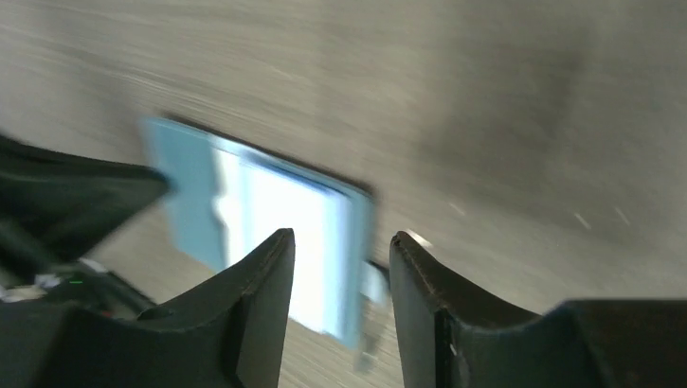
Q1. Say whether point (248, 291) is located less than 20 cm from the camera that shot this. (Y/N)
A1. Y

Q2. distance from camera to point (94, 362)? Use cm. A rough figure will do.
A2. 4 cm

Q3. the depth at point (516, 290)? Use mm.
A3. 164 mm

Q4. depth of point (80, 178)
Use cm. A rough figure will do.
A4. 24 cm

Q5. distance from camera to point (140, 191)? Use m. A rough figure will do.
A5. 0.26 m

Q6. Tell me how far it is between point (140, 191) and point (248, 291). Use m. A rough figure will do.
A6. 0.21 m

